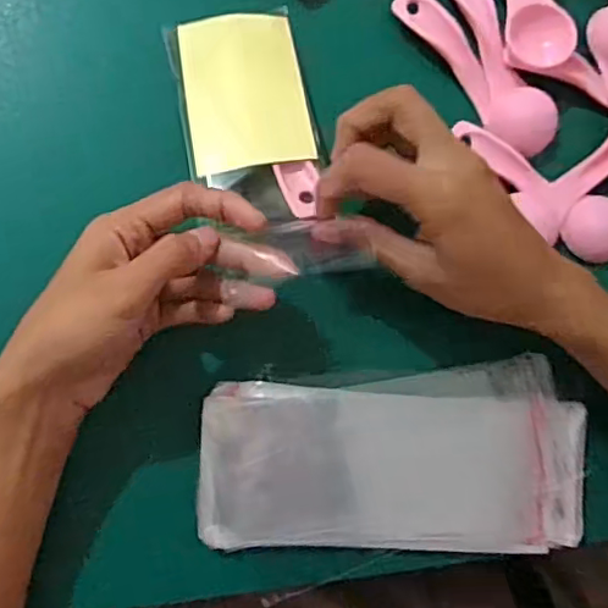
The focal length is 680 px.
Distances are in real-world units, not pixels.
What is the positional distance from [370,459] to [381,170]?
156 millimetres

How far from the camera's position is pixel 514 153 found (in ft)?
1.256

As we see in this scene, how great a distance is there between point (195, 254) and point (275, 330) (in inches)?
3.35

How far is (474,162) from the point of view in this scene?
0.306m

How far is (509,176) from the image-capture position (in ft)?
1.266

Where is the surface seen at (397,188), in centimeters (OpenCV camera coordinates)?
(3.9, -4.9, 29.8)

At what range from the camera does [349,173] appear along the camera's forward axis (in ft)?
0.991

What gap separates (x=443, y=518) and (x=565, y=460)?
69 millimetres

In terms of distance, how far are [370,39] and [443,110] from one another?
57mm

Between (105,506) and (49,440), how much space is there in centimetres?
6.6

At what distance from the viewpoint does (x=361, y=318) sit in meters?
0.370

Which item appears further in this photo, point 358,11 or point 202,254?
point 358,11

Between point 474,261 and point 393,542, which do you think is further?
point 393,542

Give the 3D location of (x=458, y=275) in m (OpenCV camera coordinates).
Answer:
(0.067, -0.013, 0.309)

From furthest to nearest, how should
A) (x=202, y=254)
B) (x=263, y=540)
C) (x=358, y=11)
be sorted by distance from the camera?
1. (x=358, y=11)
2. (x=263, y=540)
3. (x=202, y=254)

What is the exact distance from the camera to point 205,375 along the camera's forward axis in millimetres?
360

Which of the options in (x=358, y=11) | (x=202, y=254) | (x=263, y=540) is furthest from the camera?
(x=358, y=11)

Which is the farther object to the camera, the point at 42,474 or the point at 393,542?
the point at 393,542

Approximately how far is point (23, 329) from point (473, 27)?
28.5cm

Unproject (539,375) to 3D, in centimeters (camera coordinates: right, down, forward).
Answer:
(12.0, 3.7, 36.4)

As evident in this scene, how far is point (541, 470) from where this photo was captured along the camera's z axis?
364 mm

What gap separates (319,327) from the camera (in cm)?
36.6

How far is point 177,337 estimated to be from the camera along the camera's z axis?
1.164ft
